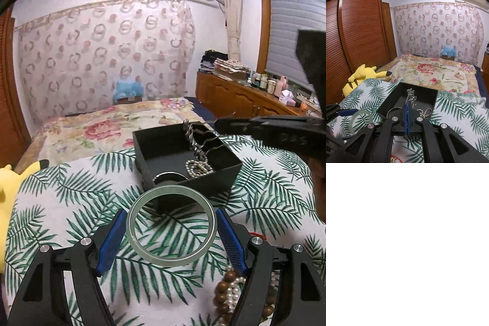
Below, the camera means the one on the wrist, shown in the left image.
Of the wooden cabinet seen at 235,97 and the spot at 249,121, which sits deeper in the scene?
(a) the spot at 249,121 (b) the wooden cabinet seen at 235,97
(b)
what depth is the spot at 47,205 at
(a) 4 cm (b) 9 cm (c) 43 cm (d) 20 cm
(d)
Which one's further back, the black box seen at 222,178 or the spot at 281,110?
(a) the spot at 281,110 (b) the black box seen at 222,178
(a)
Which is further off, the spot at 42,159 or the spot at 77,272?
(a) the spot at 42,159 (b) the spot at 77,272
(a)
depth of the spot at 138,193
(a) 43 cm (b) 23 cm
(b)
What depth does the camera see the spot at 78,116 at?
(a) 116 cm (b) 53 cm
(a)
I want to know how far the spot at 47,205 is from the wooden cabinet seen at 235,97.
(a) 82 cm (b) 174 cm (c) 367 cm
(b)
